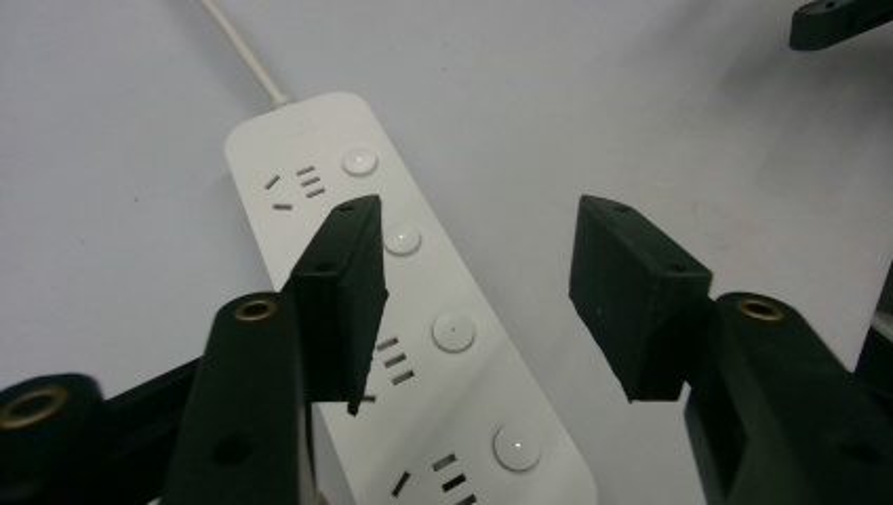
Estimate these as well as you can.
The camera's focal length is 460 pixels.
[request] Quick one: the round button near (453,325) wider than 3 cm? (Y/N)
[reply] N
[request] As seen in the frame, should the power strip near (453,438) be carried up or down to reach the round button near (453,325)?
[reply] up
